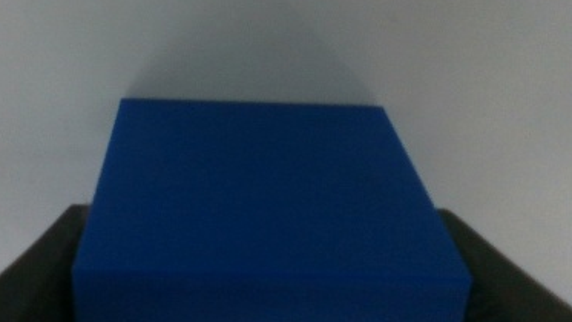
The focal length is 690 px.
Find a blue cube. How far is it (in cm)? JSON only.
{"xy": [266, 244], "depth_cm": 10.1}
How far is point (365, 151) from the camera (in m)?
0.128
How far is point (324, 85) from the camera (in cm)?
14.5
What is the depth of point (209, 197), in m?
0.111
